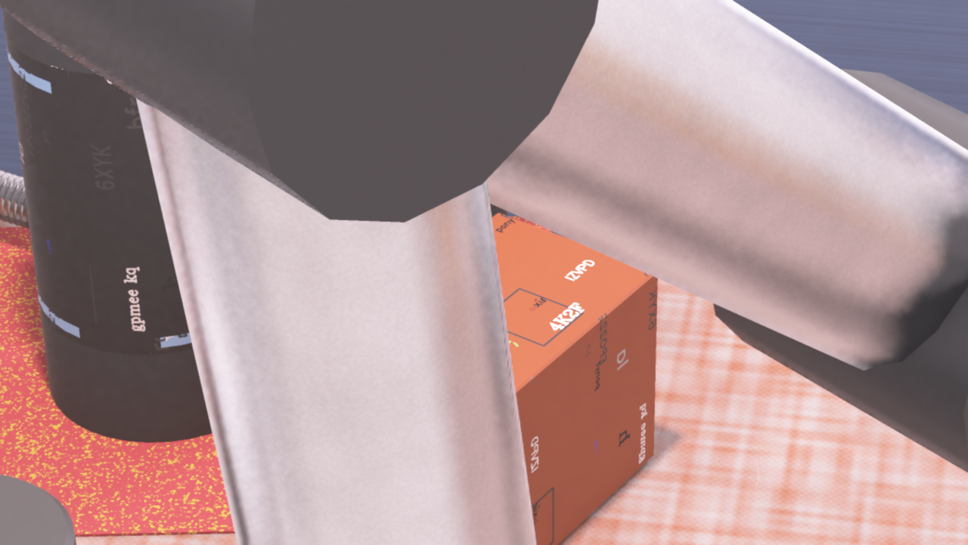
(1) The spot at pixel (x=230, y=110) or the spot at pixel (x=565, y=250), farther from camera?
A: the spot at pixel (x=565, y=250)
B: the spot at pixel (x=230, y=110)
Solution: A
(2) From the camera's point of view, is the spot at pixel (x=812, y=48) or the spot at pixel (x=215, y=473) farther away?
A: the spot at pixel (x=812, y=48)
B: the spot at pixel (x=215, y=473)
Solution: A
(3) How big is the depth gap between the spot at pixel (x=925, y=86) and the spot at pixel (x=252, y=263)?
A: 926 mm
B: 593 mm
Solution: A
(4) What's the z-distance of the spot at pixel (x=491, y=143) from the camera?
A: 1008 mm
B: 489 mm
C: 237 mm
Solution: B
